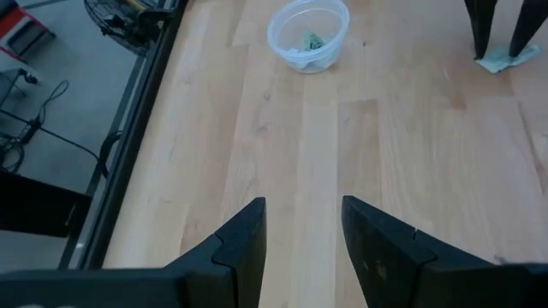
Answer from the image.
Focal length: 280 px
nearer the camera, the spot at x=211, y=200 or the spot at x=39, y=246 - the spot at x=211, y=200
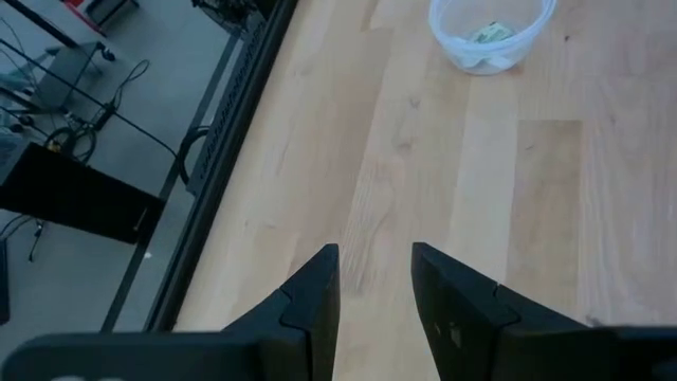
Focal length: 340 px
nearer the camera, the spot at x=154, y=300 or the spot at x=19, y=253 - the spot at x=154, y=300
